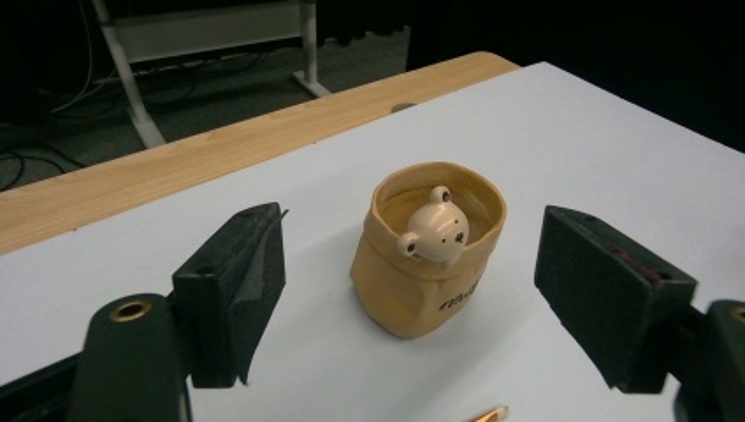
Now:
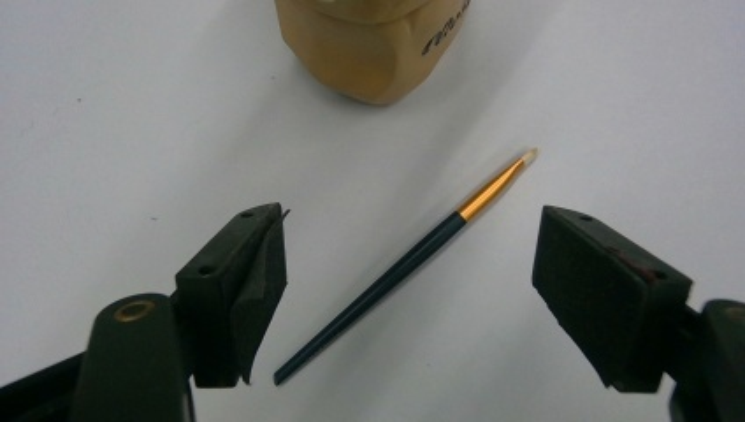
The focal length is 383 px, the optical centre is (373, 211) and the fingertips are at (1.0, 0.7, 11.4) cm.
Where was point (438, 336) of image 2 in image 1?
out of view
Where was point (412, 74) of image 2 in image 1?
[428, 321]
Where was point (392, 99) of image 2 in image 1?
[410, 335]
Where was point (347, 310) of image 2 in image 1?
out of view
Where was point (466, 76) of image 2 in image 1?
[463, 339]
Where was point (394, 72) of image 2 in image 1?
[418, 314]
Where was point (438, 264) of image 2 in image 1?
out of view
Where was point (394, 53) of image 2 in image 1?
[423, 300]
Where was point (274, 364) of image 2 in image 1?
out of view
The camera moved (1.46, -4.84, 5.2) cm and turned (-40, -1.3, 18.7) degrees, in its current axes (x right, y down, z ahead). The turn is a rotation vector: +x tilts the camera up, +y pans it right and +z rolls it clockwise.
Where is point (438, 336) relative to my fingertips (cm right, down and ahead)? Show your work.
In image 1: out of view, so can't triangulate
Depth ≈ 16.3 cm
Right of the camera = (x − centre x) × depth / focal length = (438 − 373) × 16.3 / 383 = 2.8 cm
Down from the camera = (y − centre y) × depth / focal length = (336 − 211) × 16.3 / 383 = 5.3 cm
From the fingertips = (right, down, depth) − fingertips = (2.8, 5.3, 16.3) − (1.0, 0.7, 11.4) = (1.8, 4.6, 4.9) cm
Between the fingers? no
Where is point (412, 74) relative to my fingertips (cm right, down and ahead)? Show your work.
In image 1: (428, 321)
Lens distortion: small
With the camera's turn undone = (428, 321) rotated by (40, 1.3, -18.7) degrees = (429, 17)
Parallax in y = 17 − 74 = -57 px
Pixels from centre = 17 − 211 = -194 px
Depth = (focal length × move down − pixels from centre × move ahead) / parallax = (383 × (-4.84) − (-194) × 5.2) / (-57) = (-1853.72 − (-1008.8)) / (-57) = -844.92 / (-57) = 14.8 cm
Right of the camera = (x − centre x) × depth / focal length = (412 − 373) × 14.8 / 383 = 1.5 cm
Down from the camera = (y − centre y) × depth / focal length = (74 − 211) × 14.8 / 383 = -5.3 cm
From the fingertips = (right, down, depth) − fingertips = (1.5, -5.3, 14.8) − (1.0, 0.7, 11.4) = (0.5, -6.0, 3.4) cm
Between the fingers? no
